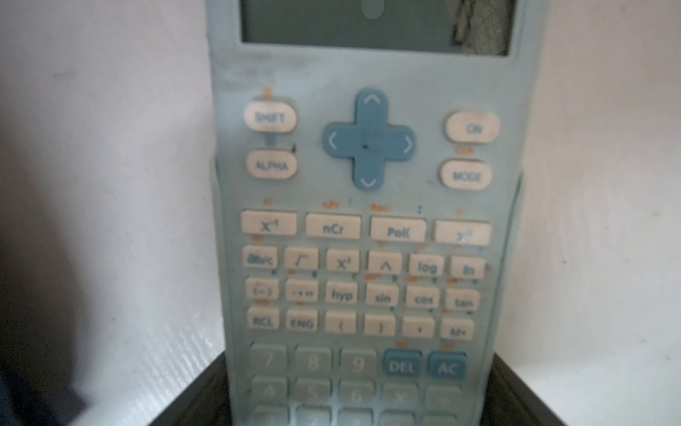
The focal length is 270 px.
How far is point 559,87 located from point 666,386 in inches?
4.48

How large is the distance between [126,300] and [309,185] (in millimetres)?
82

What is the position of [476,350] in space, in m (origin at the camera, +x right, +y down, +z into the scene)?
(0.037, 0.034, 0.070)

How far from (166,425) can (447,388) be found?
2.88 inches

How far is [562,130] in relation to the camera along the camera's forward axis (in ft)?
0.241

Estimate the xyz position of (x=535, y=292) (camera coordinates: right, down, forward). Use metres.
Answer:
(0.067, 0.025, 0.087)

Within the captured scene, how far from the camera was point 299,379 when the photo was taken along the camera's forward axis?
0.075m

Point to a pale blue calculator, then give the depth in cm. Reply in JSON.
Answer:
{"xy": [363, 225], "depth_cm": 6.3}

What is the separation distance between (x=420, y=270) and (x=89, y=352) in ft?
0.400

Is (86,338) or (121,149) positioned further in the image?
(86,338)

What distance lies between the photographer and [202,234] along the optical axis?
8.9 centimetres

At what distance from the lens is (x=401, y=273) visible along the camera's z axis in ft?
0.215

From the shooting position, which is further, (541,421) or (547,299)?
(547,299)

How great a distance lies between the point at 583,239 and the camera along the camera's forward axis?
0.267ft

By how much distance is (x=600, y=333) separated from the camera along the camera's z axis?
0.089 metres

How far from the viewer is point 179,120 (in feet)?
0.259

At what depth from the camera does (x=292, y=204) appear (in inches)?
2.49
